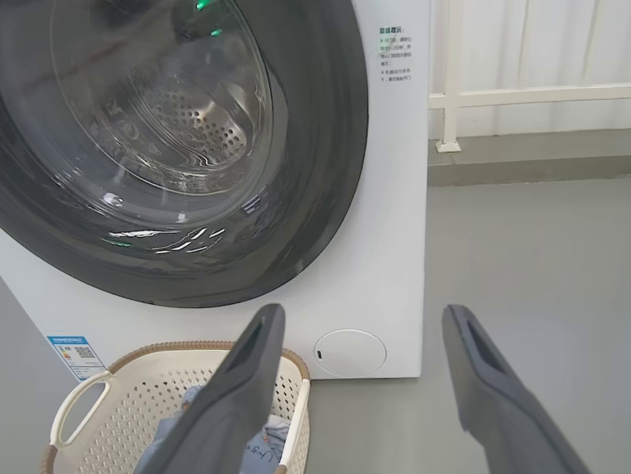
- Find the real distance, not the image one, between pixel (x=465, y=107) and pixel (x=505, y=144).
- ~20.4 cm
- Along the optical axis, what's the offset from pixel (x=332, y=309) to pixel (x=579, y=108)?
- ~70.1 cm
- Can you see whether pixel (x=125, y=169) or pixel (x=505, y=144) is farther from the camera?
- pixel (x=505, y=144)
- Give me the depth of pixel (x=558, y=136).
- ~125.4 cm
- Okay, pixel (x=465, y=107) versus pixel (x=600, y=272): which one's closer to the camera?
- pixel (x=600, y=272)
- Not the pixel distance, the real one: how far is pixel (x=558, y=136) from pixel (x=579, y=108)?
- ~10.8 cm
